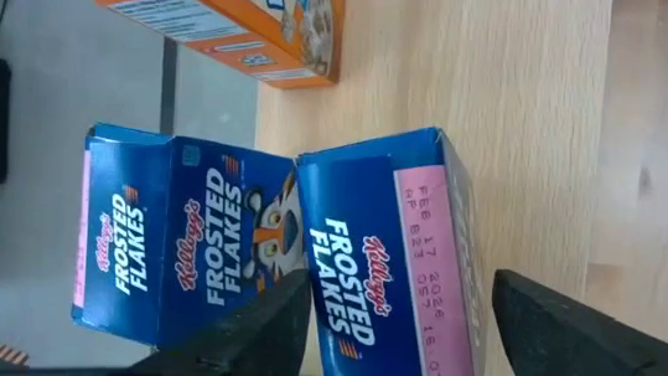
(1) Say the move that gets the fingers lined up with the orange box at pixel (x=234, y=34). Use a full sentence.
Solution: The lateral and vertical move bringing the gripper in line with the orange box at pixel (x=234, y=34) is 6.5 cm to the left and 6.9 cm up.
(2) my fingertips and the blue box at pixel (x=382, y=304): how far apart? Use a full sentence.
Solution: From the fingertips, the distance to the blue box at pixel (x=382, y=304) comes to 1.4 cm.
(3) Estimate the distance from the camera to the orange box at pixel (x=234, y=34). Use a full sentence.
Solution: The range from the camera to the orange box at pixel (x=234, y=34) is 16.4 cm.
